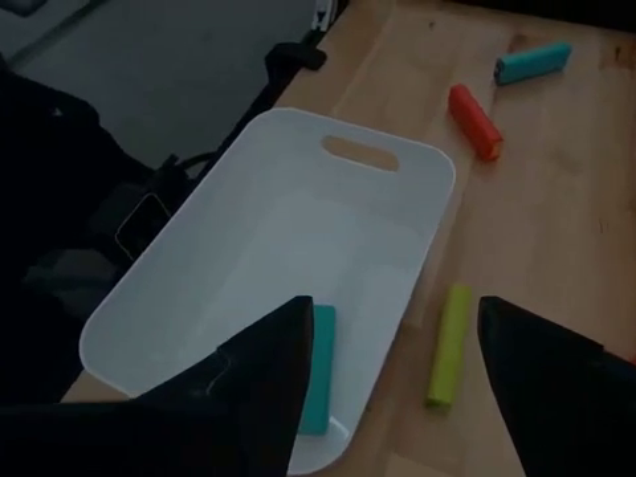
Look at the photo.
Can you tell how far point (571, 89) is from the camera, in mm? 396
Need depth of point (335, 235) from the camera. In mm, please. 323
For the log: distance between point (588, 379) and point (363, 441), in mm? 209
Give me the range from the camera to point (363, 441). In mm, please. 246
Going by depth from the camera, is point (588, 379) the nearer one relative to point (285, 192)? yes
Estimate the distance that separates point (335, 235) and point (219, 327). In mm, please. 105
